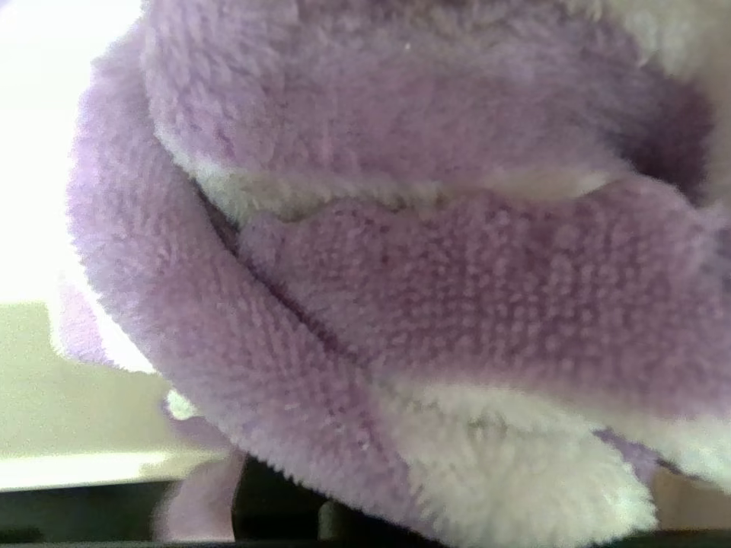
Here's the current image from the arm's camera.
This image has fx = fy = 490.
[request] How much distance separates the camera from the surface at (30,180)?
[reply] Roughly 10.7 inches from the viewpoint.
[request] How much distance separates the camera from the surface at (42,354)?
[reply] Roughly 10.3 inches from the viewpoint.
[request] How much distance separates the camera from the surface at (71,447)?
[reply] Roughly 8.6 inches from the viewpoint.
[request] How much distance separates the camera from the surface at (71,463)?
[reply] Roughly 8.4 inches from the viewpoint.
